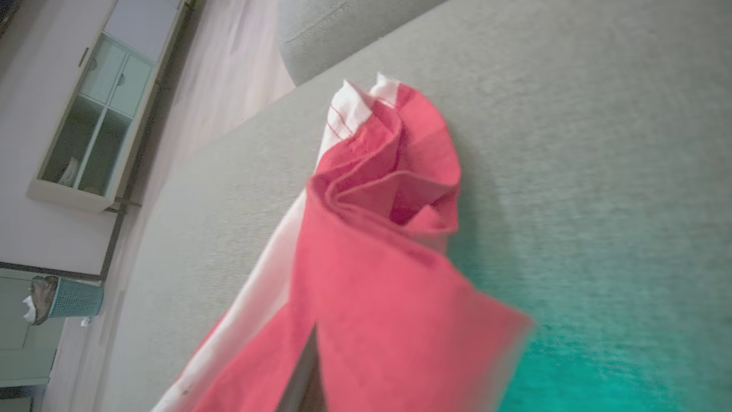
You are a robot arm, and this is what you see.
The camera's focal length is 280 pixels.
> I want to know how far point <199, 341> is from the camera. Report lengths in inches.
Point <199, 341> sits about 8 inches away.
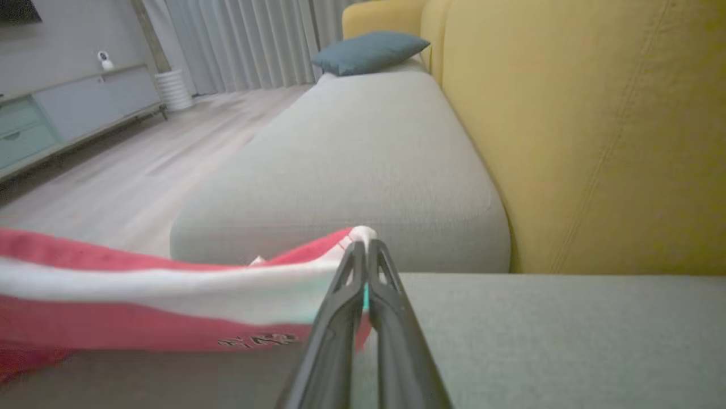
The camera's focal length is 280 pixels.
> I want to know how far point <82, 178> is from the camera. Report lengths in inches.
Point <82, 178> sits about 64 inches away.
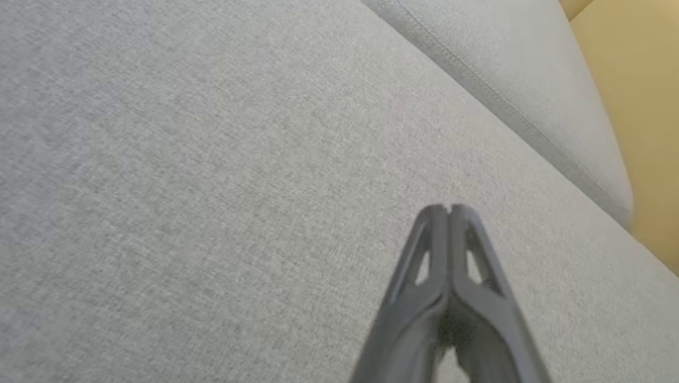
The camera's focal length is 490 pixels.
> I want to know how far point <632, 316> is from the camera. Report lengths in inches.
Point <632, 316> sits about 14 inches away.
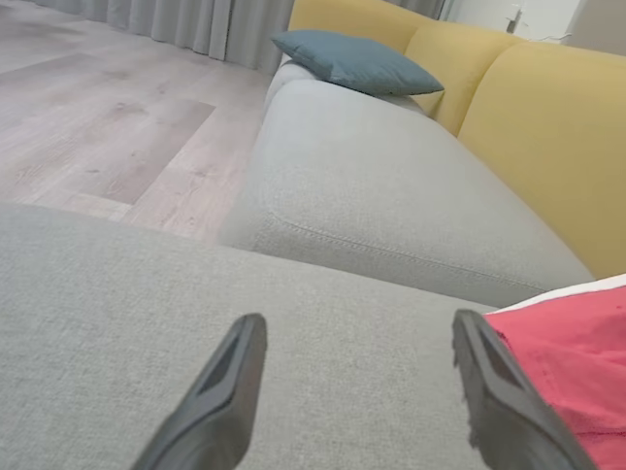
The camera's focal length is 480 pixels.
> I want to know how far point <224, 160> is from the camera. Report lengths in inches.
Point <224, 160> sits about 67 inches away.
